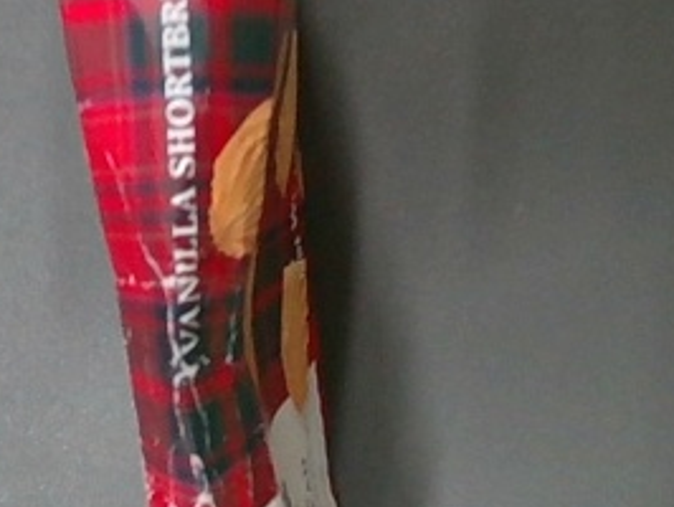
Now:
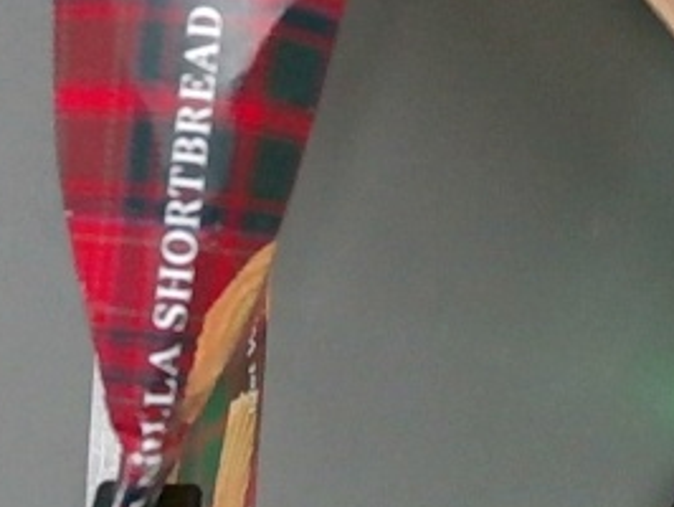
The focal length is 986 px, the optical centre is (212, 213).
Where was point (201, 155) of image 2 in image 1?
moved
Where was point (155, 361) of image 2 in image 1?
moved
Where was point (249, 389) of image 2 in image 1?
moved
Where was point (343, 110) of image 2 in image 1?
out of view
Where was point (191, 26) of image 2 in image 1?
moved
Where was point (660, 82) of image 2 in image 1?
out of view
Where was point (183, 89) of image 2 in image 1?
moved
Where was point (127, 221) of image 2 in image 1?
moved
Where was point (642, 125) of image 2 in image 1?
out of view
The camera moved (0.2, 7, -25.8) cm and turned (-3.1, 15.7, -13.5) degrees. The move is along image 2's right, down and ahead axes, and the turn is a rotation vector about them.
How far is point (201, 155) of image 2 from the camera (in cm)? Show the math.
Match in image 1: it moved, so can't triangulate
Depth by eye ≈ 12.3 cm
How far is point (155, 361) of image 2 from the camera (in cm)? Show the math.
Match in image 1: it moved, so can't triangulate
Depth by eye ≈ 12.5 cm
